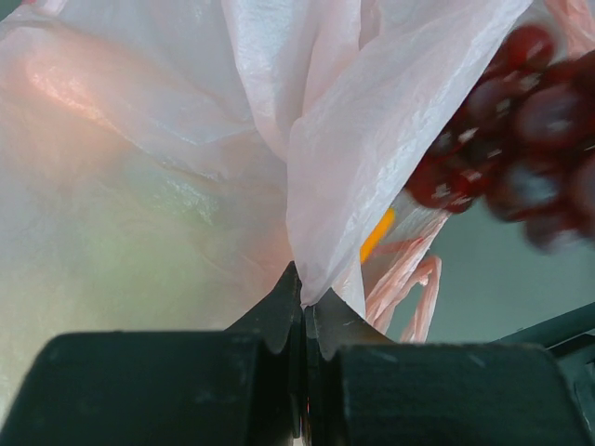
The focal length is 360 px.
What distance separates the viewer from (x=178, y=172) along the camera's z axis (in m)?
0.24

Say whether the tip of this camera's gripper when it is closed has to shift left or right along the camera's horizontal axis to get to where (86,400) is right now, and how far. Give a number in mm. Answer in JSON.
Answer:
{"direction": "left", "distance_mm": 20}

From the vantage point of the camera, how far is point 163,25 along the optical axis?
0.23 metres

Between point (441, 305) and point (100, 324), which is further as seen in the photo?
point (441, 305)

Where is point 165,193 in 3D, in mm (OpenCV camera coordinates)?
(-88, -19, 234)

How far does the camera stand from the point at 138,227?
0.23 m

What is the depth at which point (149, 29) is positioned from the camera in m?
0.22

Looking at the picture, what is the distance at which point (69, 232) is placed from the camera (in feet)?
0.72

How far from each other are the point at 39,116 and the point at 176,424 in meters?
0.25

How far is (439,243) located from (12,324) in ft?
0.99

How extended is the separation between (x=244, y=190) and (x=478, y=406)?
222 mm

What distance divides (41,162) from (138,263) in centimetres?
8.2

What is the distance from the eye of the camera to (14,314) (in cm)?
21.3

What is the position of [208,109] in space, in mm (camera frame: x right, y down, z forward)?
(-61, -74, 236)

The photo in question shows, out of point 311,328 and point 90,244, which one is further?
point 90,244

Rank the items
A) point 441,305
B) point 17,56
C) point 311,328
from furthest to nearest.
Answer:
1. point 441,305
2. point 17,56
3. point 311,328

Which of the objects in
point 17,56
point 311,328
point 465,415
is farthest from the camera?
point 17,56

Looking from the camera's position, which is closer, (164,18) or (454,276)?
(164,18)

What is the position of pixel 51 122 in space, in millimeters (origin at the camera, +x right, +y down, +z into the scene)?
(-150, -61, 214)

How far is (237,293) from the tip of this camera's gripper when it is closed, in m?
0.12

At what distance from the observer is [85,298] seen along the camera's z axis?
223 mm

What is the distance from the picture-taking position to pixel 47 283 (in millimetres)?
217

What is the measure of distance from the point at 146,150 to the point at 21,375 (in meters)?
0.15

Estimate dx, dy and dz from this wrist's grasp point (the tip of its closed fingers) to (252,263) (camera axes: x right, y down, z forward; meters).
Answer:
(-0.035, 0.008, 0.100)

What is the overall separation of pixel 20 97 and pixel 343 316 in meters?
0.23

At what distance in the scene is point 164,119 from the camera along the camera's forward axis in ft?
0.75

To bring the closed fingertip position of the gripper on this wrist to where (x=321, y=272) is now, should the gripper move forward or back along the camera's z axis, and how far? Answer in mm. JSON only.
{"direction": "back", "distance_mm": 38}
